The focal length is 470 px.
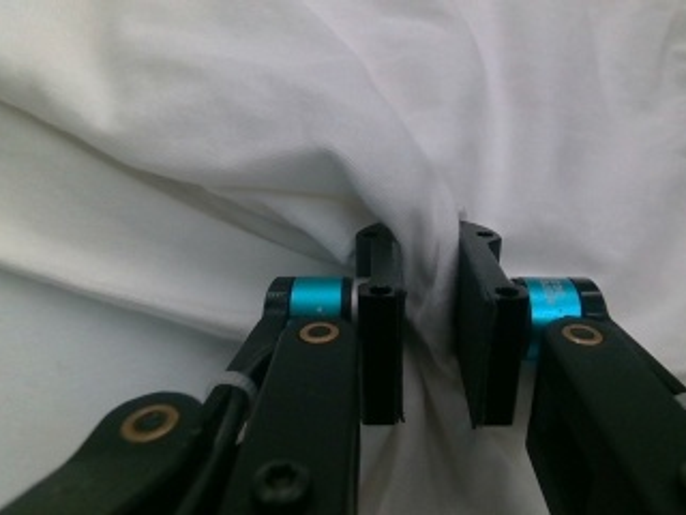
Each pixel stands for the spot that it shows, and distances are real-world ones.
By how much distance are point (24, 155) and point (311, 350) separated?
0.329 ft

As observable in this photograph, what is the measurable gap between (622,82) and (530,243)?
0.092 meters

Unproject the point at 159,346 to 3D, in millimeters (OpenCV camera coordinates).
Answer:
(-38, 19, 102)

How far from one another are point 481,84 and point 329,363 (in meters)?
0.131

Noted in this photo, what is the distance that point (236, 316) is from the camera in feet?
0.353

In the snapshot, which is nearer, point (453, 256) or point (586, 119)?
point (453, 256)

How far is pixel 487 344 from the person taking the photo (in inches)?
3.09

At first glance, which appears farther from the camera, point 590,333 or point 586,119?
point 586,119

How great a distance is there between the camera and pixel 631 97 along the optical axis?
6.67 inches

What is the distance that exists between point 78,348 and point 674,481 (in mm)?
106

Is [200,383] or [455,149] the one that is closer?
[200,383]

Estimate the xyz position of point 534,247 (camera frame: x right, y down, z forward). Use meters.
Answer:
(0.057, -0.003, 0.134)

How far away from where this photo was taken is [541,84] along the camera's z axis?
0.166m

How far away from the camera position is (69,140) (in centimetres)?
12.6

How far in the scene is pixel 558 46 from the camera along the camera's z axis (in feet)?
0.570

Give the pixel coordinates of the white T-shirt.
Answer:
(251, 162)

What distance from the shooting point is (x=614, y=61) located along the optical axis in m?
0.175

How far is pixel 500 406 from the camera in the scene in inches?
3.21
